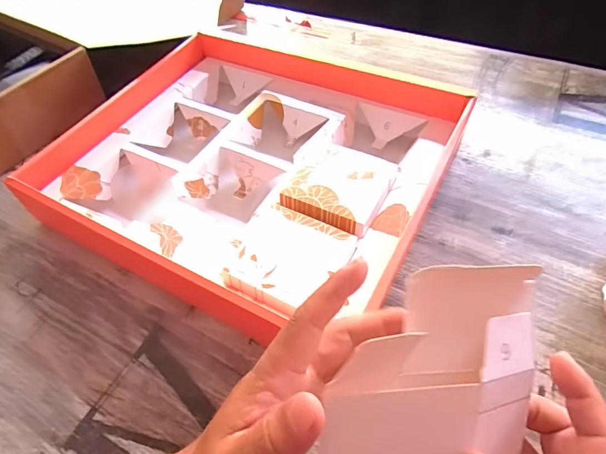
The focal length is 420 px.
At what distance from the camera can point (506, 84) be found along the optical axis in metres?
0.59

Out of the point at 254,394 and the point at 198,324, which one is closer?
the point at 254,394

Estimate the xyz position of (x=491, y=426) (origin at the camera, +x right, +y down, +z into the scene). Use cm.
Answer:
(10.0, 10.7, 23.3)

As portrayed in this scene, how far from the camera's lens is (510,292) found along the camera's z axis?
0.24 m

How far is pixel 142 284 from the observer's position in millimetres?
399

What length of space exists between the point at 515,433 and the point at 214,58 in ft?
1.77

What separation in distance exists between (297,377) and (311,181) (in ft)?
0.72

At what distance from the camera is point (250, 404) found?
0.21 metres

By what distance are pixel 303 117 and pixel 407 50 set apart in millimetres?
240

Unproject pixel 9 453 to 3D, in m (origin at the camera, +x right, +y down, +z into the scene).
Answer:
(-0.228, 0.176, 0.308)

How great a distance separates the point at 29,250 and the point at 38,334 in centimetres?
10.8

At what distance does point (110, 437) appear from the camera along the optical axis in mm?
316

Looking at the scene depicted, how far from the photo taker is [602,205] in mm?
449

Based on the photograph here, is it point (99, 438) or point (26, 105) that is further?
point (26, 105)

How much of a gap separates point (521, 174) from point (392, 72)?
225 millimetres

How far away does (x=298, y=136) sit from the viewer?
51.5 cm

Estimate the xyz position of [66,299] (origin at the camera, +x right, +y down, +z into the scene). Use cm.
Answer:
(-23.1, 7.0, 39.1)

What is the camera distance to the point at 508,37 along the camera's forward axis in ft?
4.90

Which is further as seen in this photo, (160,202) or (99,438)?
(160,202)

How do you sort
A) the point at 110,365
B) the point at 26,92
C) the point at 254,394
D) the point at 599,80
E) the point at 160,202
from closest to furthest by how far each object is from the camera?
the point at 254,394, the point at 110,365, the point at 160,202, the point at 26,92, the point at 599,80

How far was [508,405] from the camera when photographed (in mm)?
240

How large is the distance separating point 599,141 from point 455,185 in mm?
190

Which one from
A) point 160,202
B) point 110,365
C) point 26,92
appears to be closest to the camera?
point 110,365
